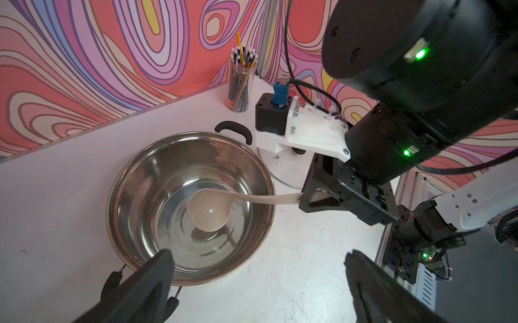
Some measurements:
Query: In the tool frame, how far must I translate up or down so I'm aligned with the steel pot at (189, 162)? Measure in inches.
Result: down by 3.9 in
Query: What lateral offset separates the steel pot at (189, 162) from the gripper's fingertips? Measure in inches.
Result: left by 6.1 in
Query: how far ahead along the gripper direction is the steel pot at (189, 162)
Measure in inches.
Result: approx. 11.5 in
